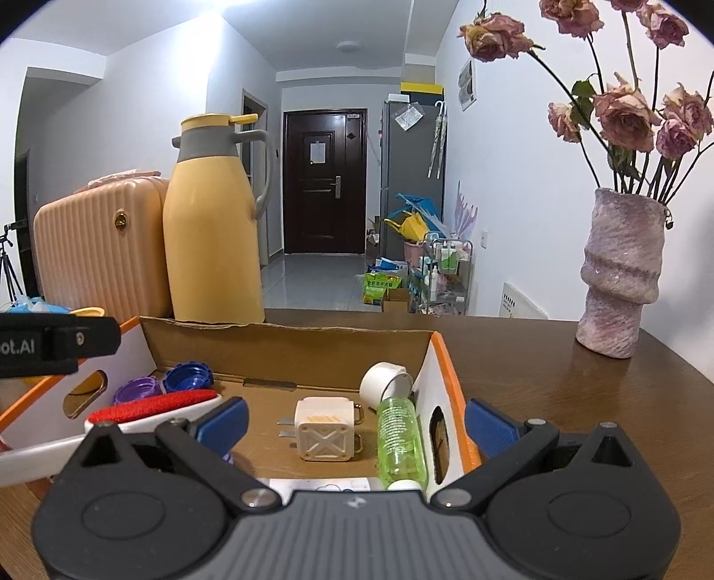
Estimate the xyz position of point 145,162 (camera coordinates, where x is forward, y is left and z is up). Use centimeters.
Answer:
(224.2, 187.6, 141.1)

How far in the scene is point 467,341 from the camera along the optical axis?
0.449m

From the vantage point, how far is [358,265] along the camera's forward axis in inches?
164.85

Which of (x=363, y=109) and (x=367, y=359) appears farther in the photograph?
(x=363, y=109)

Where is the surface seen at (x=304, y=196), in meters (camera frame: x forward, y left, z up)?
(4.407, 0.753, 1.762)

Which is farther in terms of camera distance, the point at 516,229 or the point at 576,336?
the point at 516,229

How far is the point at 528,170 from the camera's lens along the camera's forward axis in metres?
1.089

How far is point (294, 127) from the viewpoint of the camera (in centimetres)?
405.8

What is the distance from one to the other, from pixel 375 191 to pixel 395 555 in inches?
181.72

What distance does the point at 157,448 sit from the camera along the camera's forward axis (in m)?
0.073

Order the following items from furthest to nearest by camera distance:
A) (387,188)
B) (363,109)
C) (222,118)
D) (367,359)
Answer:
(363,109), (387,188), (222,118), (367,359)

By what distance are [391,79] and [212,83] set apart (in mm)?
2591

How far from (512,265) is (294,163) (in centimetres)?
386.3

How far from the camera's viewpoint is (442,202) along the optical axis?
9.017 ft

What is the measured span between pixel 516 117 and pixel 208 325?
1.466m

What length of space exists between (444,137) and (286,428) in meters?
2.922

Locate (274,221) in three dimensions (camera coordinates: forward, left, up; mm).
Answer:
(4246, 1125, 1365)

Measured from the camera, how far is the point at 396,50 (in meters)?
2.872

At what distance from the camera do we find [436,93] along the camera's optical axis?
2.447 metres

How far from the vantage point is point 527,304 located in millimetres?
1130

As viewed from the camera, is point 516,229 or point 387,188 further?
point 387,188

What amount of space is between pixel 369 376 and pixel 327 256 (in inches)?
176.79

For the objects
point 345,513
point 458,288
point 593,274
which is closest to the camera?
point 345,513
